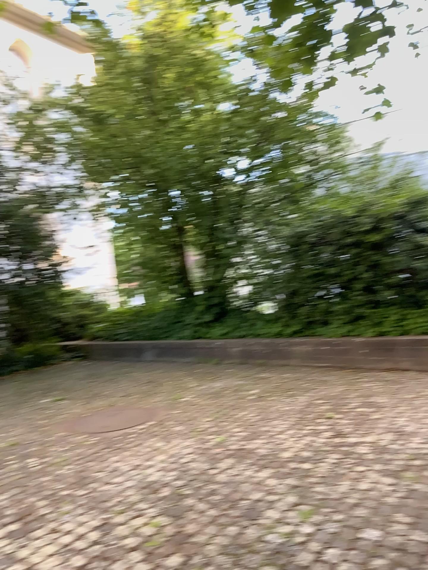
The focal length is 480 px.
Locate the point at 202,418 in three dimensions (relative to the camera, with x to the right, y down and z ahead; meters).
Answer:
(-0.09, 1.24, 4.21)

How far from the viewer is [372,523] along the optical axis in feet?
7.62

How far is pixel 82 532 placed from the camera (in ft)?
8.14

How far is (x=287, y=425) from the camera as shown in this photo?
383 centimetres

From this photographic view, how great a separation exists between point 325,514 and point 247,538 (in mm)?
440

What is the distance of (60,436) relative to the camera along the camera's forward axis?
4.06 m

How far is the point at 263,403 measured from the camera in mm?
4523

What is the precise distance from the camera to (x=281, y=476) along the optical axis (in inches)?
115

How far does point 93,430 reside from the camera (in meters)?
4.16

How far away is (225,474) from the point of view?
3.02m

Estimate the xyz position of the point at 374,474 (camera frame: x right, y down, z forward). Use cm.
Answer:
(96, 117, 284)

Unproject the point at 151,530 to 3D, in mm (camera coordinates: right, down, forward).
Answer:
(-316, 1292, 2445)

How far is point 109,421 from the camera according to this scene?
439 cm

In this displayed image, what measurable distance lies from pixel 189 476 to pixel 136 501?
400 mm
